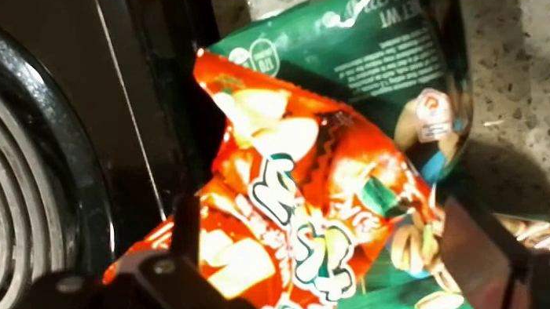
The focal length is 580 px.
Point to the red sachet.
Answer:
[313, 178]

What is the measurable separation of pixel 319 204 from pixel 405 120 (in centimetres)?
4.5

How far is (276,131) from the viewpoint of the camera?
7.72 inches

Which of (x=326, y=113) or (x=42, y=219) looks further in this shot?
(x=42, y=219)

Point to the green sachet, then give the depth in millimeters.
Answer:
[375,60], 210 millimeters

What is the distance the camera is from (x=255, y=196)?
205 millimetres

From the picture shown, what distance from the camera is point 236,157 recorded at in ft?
0.683

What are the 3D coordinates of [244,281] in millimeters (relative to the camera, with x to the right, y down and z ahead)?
(-11, 47, 212)

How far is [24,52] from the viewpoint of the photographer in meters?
0.262

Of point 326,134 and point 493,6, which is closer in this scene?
point 326,134

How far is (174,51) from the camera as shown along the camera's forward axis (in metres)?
0.255

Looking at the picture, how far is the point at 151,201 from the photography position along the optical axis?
25.7 centimetres

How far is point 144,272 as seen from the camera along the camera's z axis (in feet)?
0.384

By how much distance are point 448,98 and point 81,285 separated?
147 mm

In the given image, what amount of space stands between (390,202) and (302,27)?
71 mm

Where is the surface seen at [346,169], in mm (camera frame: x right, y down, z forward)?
(24, 5, 199)

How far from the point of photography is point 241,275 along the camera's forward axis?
0.212 m

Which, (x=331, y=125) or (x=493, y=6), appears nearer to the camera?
(x=331, y=125)

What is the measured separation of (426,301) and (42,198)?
0.599 ft
